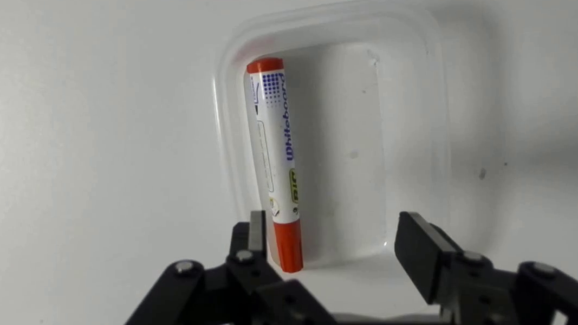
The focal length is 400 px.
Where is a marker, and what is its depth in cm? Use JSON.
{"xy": [266, 69], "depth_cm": 22.0}
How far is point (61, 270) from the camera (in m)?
0.259
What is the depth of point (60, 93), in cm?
22.9
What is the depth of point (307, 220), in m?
0.262
